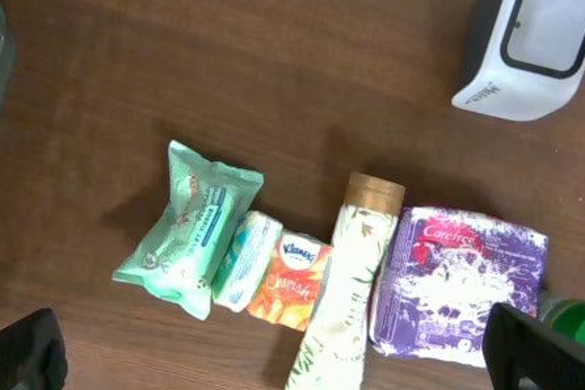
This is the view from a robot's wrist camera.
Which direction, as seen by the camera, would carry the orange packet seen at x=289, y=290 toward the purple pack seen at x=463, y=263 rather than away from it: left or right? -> Right
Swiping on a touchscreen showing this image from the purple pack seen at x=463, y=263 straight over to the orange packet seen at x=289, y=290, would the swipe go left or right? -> Left
